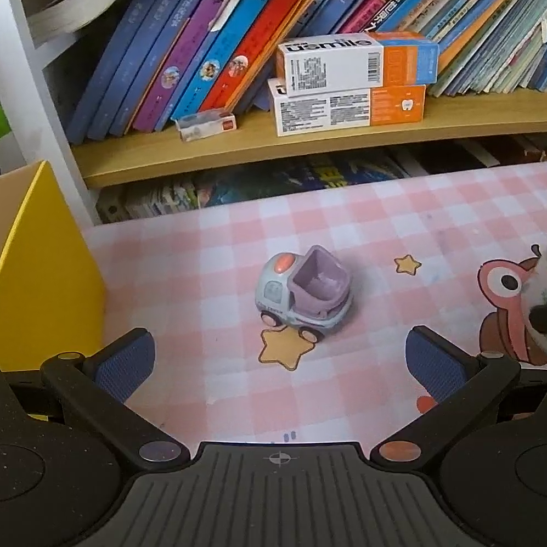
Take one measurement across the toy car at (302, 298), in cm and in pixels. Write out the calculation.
Real size ≈ 5.1 cm
Opposite edges: (298, 327), (312, 246)
Size in the image = √((312 − 298)² + (327 − 246)²) = 82 px
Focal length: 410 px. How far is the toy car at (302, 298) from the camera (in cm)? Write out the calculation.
Distance = focal length × real size ÷ size in the image = 410 × 5.1 ÷ 82 = 25.5 cm
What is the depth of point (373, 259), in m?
0.303
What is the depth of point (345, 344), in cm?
25.0
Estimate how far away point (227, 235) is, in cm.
33.7
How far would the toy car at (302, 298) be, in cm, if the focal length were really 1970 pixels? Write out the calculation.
Distance = focal length × real size ÷ size in the image = 1970 × 5.1 ÷ 82 = 122.5 cm
